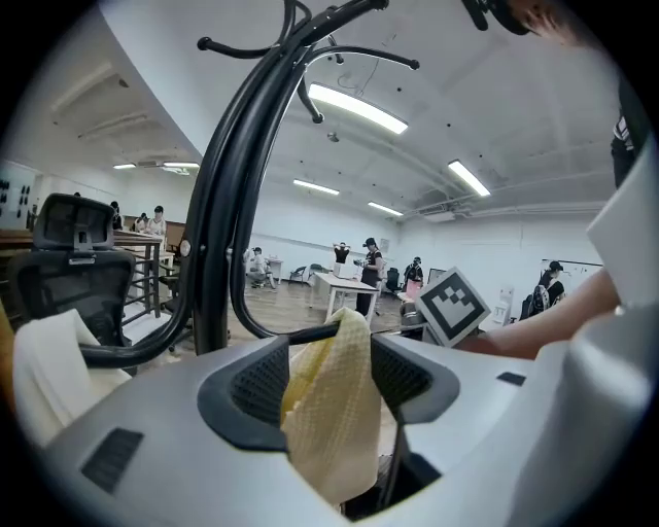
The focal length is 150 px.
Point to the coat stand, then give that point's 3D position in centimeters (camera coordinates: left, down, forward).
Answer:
(221, 227), at (8.3, -2.7, 10.3)

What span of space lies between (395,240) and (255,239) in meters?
5.20

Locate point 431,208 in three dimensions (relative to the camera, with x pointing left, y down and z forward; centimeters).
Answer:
(-298.2, -162.5, 397.4)

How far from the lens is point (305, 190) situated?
4.86 meters

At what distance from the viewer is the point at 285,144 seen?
2.90m

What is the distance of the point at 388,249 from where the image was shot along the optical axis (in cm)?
592.0

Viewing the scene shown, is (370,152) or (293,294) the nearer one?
(370,152)

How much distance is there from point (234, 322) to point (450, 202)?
5290 millimetres

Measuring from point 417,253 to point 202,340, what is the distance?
5869 millimetres

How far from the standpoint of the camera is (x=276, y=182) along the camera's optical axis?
4519 millimetres

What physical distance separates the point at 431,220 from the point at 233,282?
5622 mm

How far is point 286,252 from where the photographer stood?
4996mm

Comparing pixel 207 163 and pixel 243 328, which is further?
pixel 243 328

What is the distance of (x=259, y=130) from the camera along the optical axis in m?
0.10

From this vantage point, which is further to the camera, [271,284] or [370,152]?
[271,284]

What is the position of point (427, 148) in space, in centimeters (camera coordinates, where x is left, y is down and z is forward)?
(-191.8, -227.6, 236.2)

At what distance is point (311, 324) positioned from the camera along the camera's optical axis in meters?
2.36

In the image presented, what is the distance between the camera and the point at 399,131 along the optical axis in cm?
146.9
